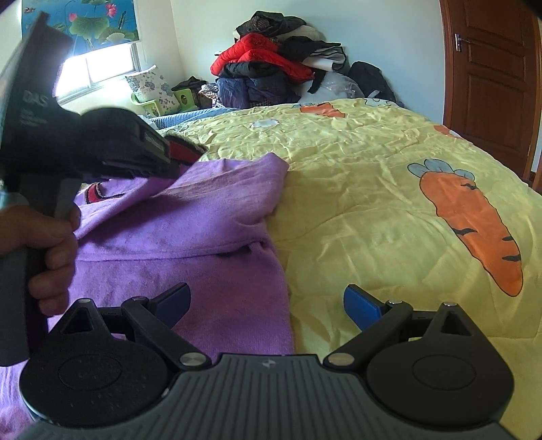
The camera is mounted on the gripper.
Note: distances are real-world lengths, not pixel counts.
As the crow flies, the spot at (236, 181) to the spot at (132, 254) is 14 cm.
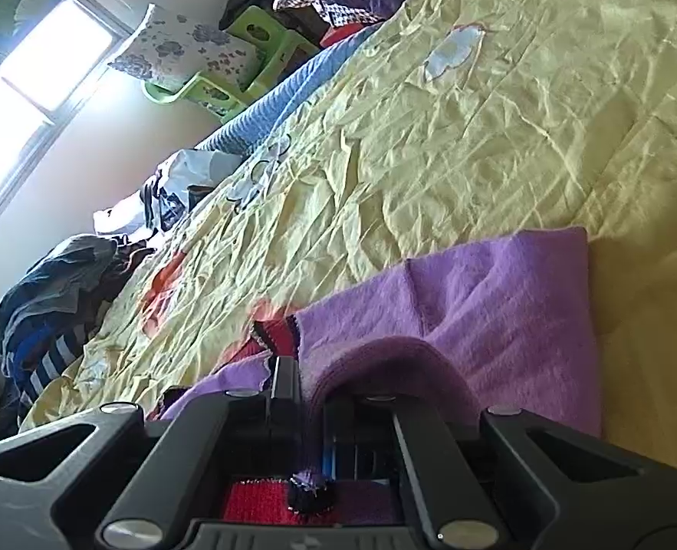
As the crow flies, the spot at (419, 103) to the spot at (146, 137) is 221 cm.
